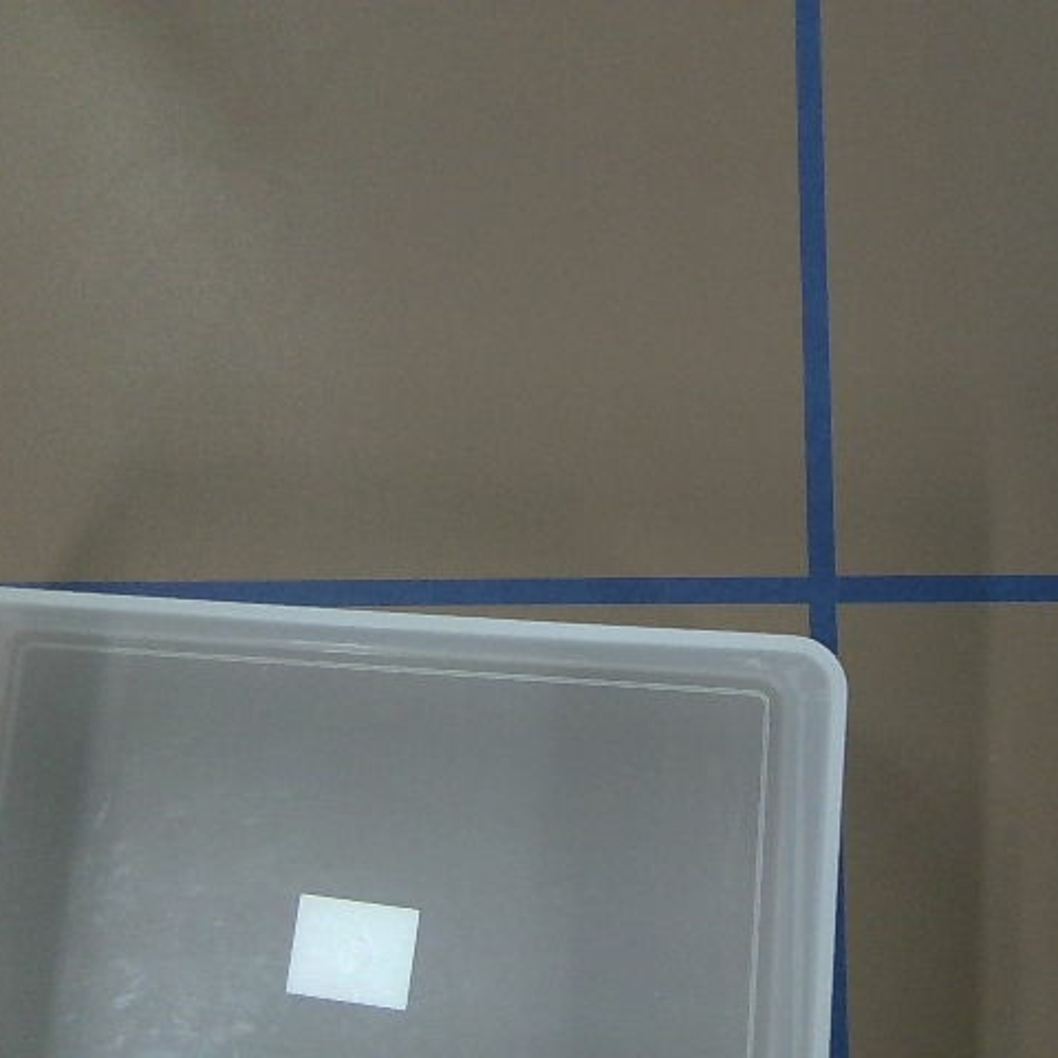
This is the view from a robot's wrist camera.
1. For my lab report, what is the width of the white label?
Roughly 0.044 metres
